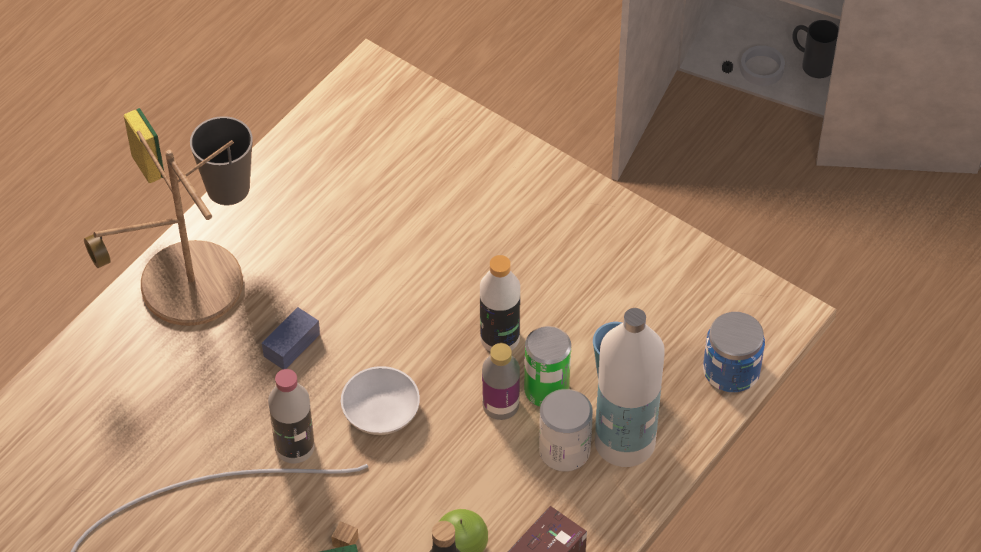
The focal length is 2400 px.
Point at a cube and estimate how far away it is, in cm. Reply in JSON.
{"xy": [344, 535], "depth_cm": 334.7}
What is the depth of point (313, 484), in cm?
342.8
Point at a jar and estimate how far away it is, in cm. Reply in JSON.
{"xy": [733, 352], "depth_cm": 344.2}
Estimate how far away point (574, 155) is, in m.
4.990
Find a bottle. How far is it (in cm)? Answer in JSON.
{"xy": [628, 391], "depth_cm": 328.5}
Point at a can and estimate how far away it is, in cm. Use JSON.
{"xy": [546, 363], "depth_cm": 340.6}
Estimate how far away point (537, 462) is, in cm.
344.8
